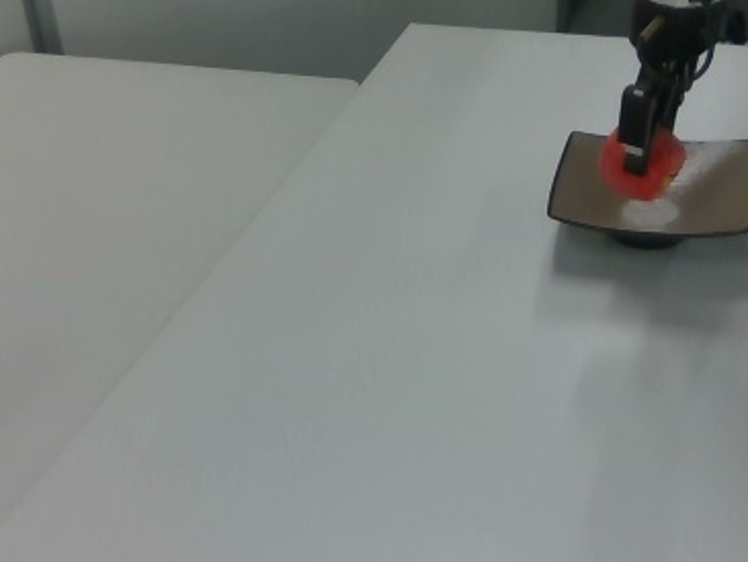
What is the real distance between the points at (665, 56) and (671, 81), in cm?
3.7
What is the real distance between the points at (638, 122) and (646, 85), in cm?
3.3
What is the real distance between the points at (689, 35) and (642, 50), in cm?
4.4
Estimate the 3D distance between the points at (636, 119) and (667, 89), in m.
0.05
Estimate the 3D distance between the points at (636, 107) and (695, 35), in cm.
7.9
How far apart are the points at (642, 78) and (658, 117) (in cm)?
4.3
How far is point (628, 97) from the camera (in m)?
1.13
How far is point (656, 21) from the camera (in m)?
1.10
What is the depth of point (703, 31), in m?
1.11
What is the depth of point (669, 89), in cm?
115.2
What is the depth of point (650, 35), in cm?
111.4
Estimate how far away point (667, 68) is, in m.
1.14
